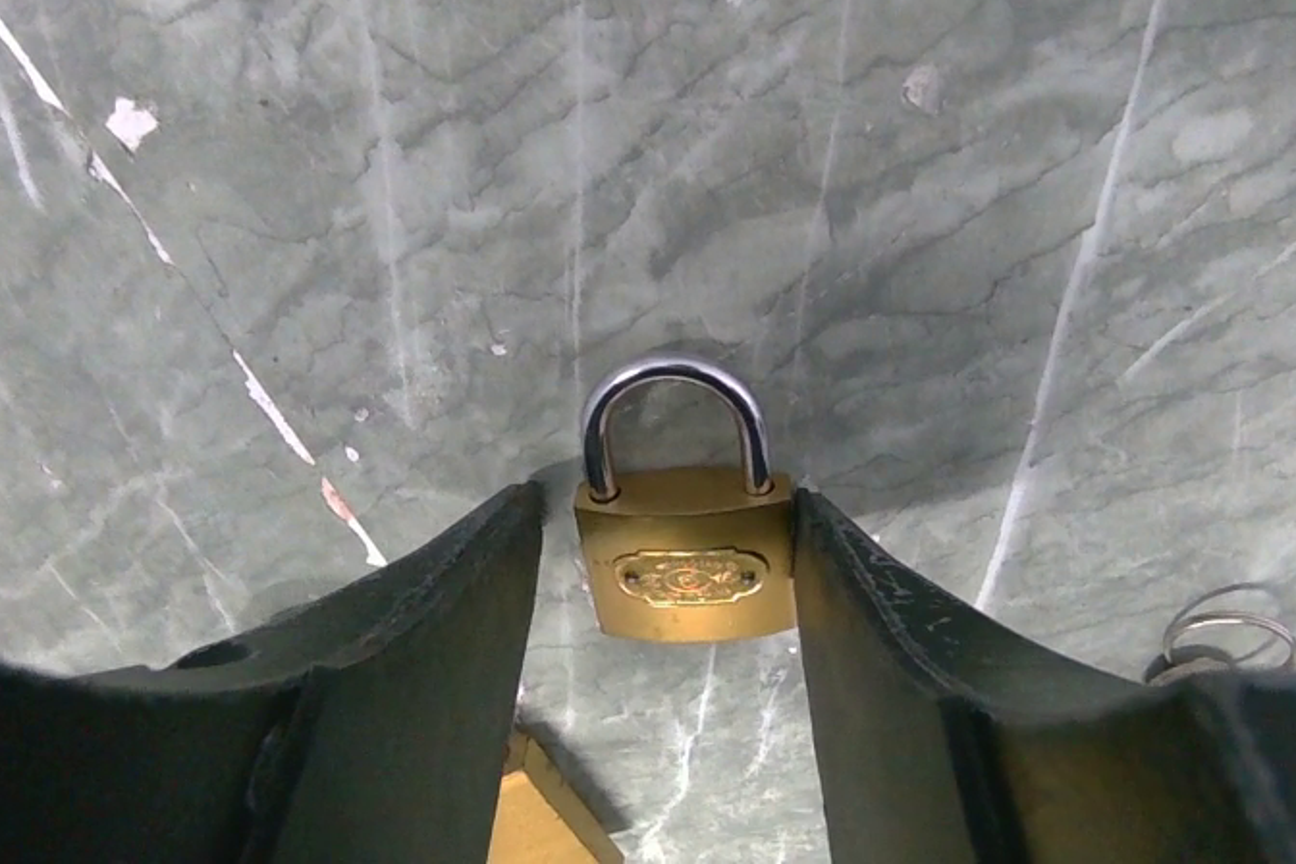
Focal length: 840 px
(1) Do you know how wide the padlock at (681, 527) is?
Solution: About 37 millimeters
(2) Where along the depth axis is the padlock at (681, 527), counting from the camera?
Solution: About 141 millimeters
